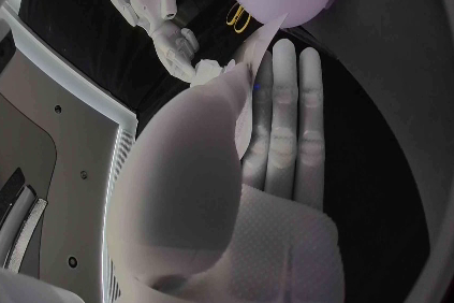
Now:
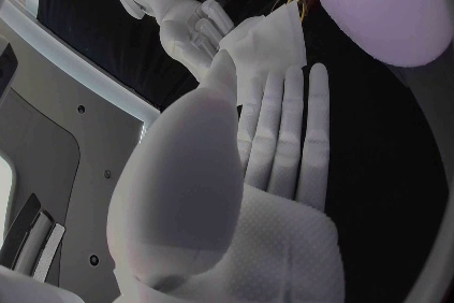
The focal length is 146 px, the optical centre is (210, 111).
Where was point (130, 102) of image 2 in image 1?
[106, 105]
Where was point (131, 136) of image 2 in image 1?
[107, 138]
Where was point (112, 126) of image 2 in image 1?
[88, 127]
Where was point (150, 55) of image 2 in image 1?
[127, 59]
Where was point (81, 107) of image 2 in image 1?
[57, 107]
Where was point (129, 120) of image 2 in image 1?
[105, 122]
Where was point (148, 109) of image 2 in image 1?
[124, 112]
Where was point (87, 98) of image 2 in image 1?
[64, 98]
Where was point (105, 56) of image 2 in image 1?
[83, 58]
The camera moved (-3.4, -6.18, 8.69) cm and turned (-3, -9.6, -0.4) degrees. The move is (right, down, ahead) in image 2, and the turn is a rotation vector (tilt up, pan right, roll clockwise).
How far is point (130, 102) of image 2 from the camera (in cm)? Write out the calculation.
Match in image 1: (106, 105)
Lens distortion: too large to triangulate
Estimated depth ≈ 153.6 cm
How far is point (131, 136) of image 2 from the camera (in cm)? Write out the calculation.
Match in image 1: (107, 138)
Lens distortion: too large to triangulate
Estimated depth ≈ 142.7 cm
